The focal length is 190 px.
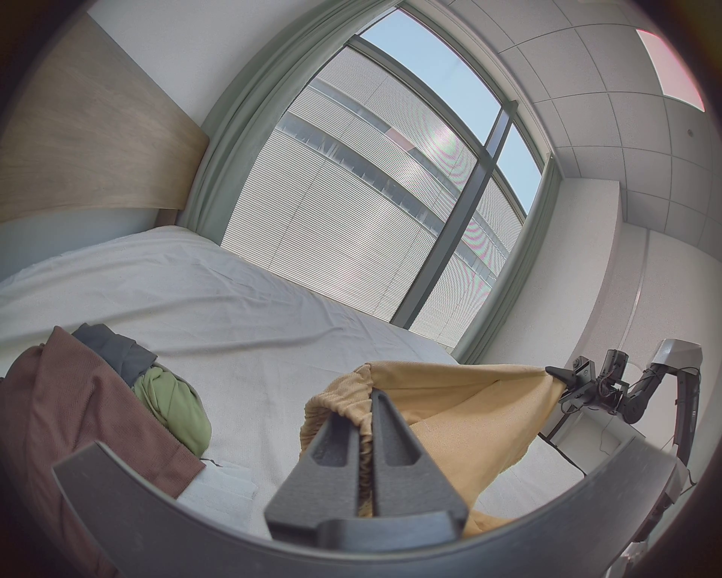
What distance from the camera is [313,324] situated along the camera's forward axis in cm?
69.7

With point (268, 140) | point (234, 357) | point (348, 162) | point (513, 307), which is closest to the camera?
point (234, 357)

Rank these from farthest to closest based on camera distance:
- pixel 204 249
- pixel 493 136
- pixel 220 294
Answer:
pixel 493 136
pixel 204 249
pixel 220 294

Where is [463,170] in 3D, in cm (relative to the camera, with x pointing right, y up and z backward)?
(86.2, 100.4, -136.8)

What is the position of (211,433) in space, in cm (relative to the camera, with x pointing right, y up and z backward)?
(-20.5, -19.7, -18.7)

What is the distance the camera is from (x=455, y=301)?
5.252 ft

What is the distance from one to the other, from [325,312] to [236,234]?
687mm

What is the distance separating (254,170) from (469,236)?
161.6 centimetres

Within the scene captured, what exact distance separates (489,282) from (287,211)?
1842 mm

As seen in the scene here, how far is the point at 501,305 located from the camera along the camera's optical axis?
5.371ft

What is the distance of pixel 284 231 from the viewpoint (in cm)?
106.5

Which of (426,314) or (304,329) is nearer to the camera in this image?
(304,329)

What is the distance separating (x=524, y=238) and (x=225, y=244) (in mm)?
2447

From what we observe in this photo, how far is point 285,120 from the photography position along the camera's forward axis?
2.828 feet

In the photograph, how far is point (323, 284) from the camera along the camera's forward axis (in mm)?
1248

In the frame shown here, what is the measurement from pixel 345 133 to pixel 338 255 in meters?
0.776

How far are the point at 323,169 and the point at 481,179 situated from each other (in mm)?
1245

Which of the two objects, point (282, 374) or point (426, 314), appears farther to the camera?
point (426, 314)

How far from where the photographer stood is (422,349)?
3.747ft

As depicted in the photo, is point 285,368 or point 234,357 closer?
point 234,357

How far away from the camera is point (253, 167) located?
89.0cm

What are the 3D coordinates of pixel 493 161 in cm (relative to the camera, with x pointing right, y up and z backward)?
(112.1, 108.8, -126.2)

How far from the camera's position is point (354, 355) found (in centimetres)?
64.2
